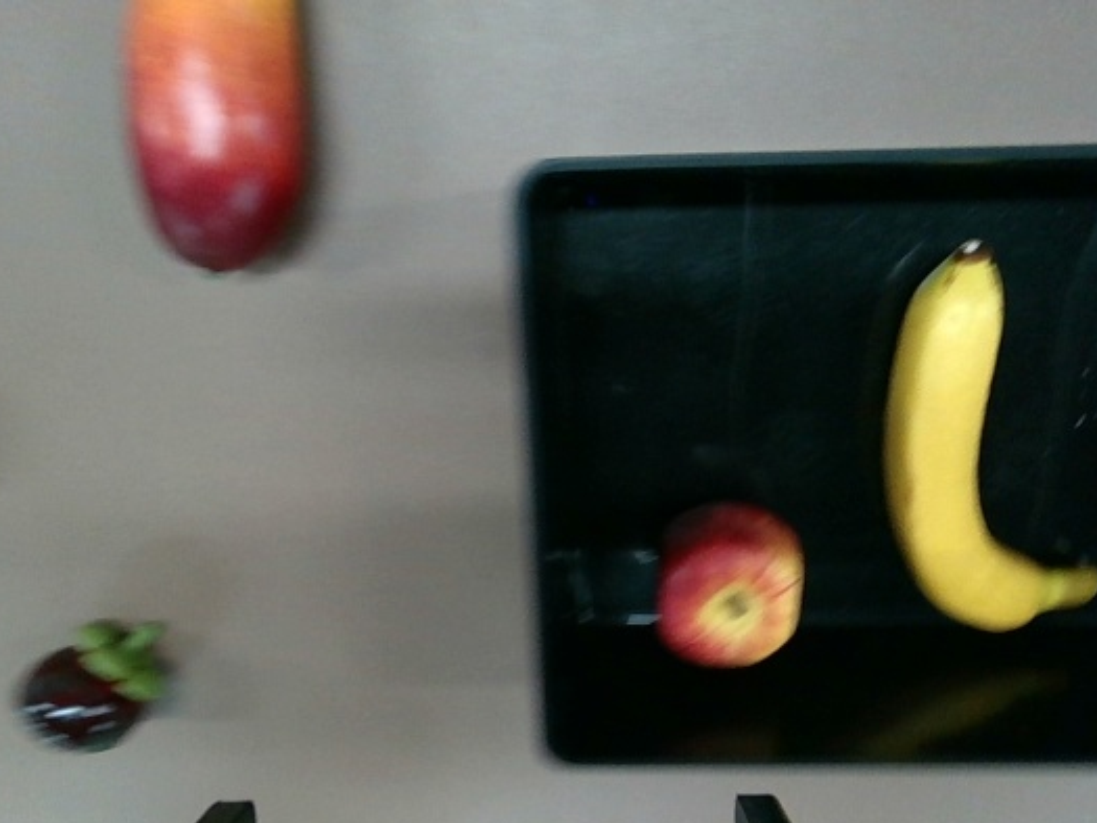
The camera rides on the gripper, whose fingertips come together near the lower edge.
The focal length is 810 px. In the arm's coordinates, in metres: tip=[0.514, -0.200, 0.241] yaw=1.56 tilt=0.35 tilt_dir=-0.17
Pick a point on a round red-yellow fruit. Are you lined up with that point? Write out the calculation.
Round red-yellow fruit: pixel (734, 562)
Going straight down, the gripper lands at: (545, 503)
Offset right in the image: about 0.078 m
Offset up in the image: about -0.044 m
Image right, in the arm's axes = (cos(yaw), sin(yaw)) = (cos(1.56), sin(1.56)) = (0.011, 1.000)
Image up, in the arm's axes = (-sin(yaw), cos(yaw)) = (-1.000, 0.011)
Move = offset right * image right + offset up * image up = 0.078 * (0.011, 1.000) + (-0.044) * (-1.000, 0.011) = (0.045, 0.078) m
Target = tip + move = (0.514, -0.200) + (0.045, 0.078) = (0.559, -0.122) m
Distance to move = sqrt(0.045^2 + 0.078^2) = 0.090 m
Lined up (within 0.02 m)? 0.090 >= 0.02, so no
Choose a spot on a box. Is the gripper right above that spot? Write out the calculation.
Box: pixel (715, 301)
Going straight down, the gripper lands at: (545, 503)
Offset right in the image: about 0.071 m
Offset up in the image: about 0.056 m
Image right, in the arm's axes = (cos(yaw), sin(yaw)) = (cos(1.56), sin(1.56)) = (0.011, 1.000)
Image up, in the arm's axes = (-sin(yaw), cos(yaw)) = (-1.000, 0.011)
Move = offset right * image right + offset up * image up = 0.071 * (0.011, 1.000) + 0.056 * (-1.000, 0.011) = (-0.055, 0.072) m
Target = tip + move = (0.514, -0.200) + (-0.055, 0.072) = (0.459, -0.128) m
Distance to move = sqrt((-0.055)^2 + 0.072^2) = 0.091 m
Lined up (within 0.02 m)? 0.091 >= 0.02, so no
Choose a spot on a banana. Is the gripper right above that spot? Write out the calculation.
Banana: pixel (974, 579)
Going straight down, the gripper lands at: (545, 503)
Offset right in the image: about 0.195 m
Offset up in the image: about -0.067 m
Image right, in the arm's axes = (cos(yaw), sin(yaw)) = (cos(1.56), sin(1.56)) = (0.011, 1.000)
Image up, in the arm's axes = (-sin(yaw), cos(yaw)) = (-1.000, 0.011)
Move = offset right * image right + offset up * image up = 0.195 * (0.011, 1.000) + (-0.067) * (-1.000, 0.011) = (0.069, 0.194) m
Target = tip + move = (0.514, -0.200) + (0.069, 0.194) = (0.583, -0.006) m
Distance to move = sqrt(0.069^2 + 0.194^2) = 0.206 m
Lined up (within 0.02 m)? 0.206 >= 0.02, so no
